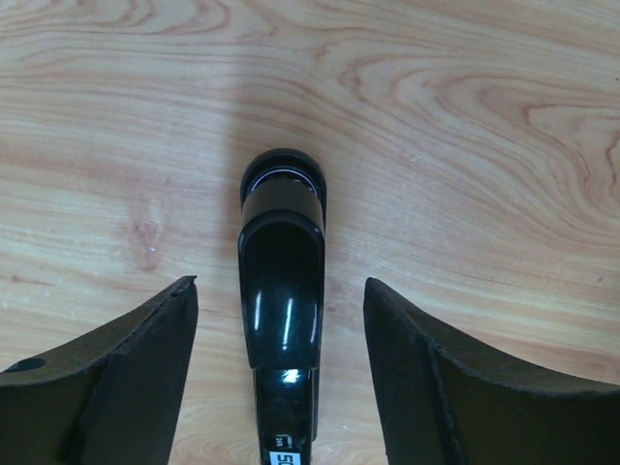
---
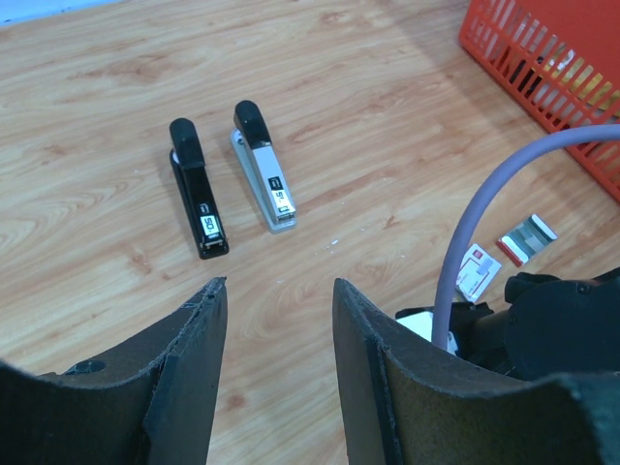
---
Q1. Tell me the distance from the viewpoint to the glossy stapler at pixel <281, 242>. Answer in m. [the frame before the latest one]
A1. ~0.124 m.

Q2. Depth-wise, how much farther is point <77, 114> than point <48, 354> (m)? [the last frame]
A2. ~0.134 m.

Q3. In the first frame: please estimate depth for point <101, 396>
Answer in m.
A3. ~0.067 m.

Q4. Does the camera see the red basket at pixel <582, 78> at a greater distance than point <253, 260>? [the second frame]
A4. Yes.

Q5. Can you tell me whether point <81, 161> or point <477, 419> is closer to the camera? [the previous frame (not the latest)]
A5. Point <477, 419>.

